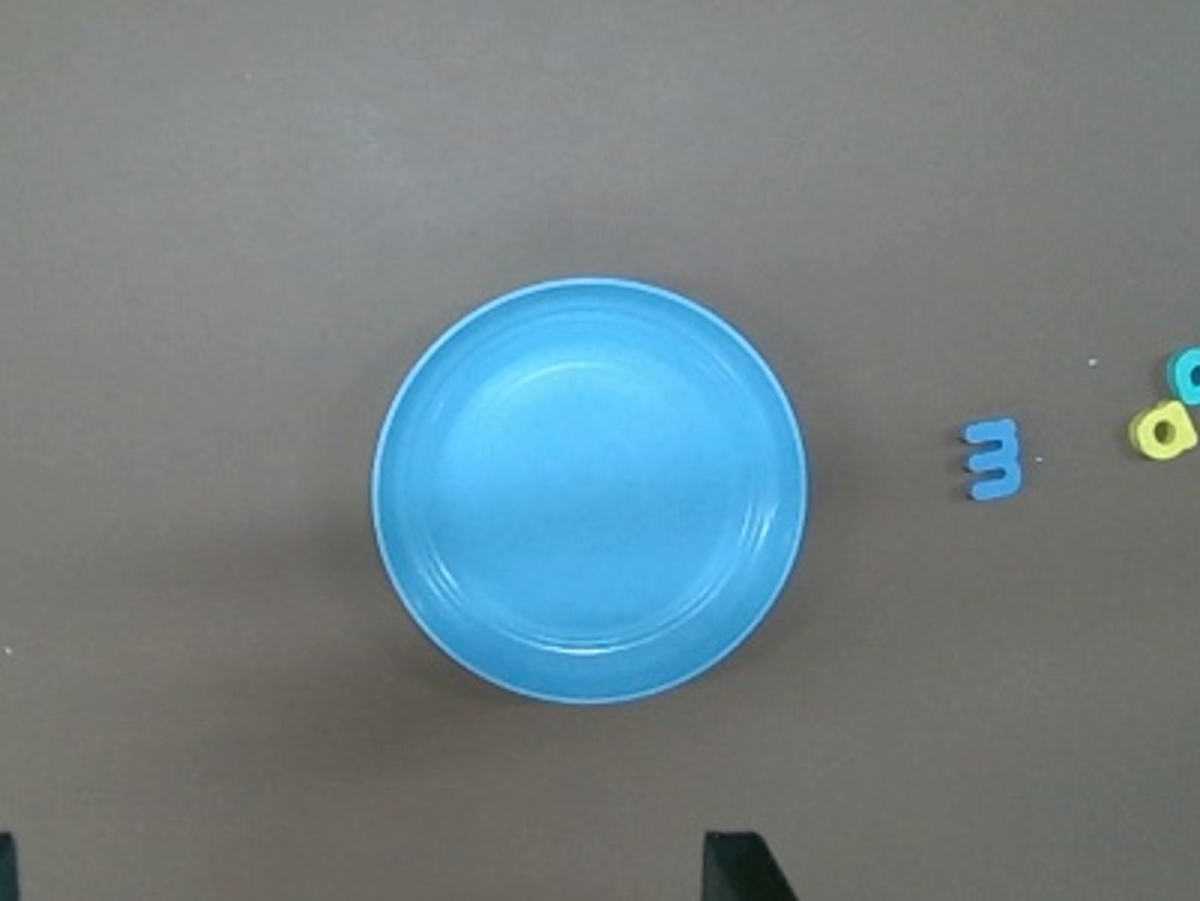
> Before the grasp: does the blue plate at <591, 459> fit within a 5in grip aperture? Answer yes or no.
No.
